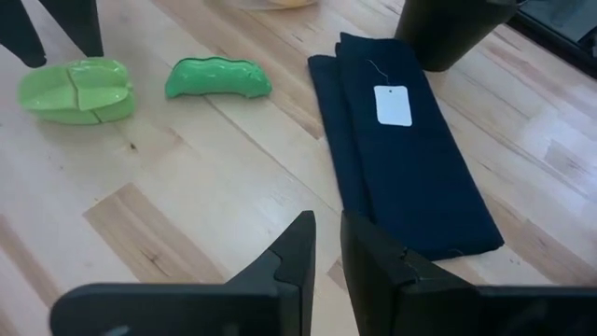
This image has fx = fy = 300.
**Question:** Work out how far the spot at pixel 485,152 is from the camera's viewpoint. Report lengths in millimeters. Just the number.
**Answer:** 318

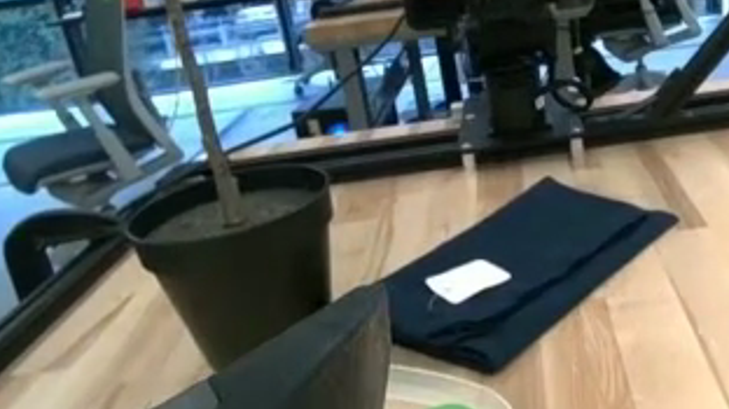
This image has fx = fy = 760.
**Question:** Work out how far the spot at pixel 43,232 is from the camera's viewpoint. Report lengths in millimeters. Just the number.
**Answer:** 715

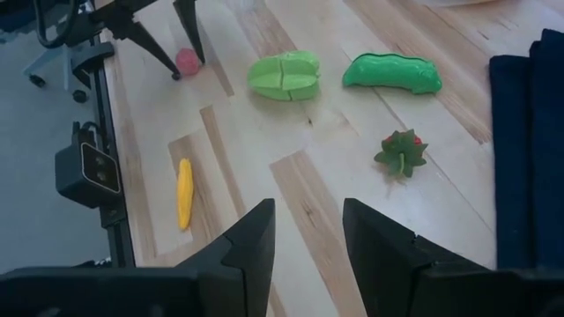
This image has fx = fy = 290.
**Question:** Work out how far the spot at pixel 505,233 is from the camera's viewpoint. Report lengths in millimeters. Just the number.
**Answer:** 215

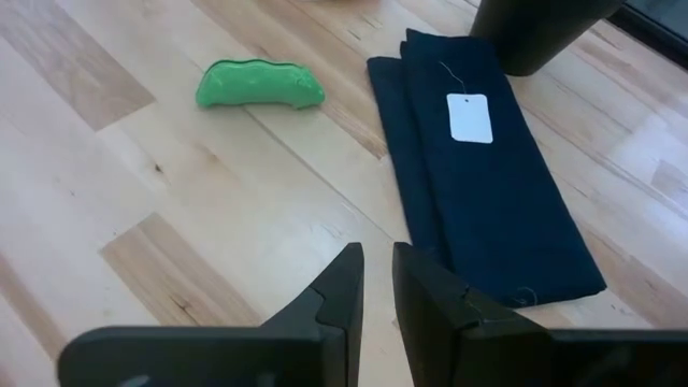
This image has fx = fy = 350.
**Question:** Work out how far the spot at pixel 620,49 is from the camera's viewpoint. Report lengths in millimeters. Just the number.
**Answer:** 415

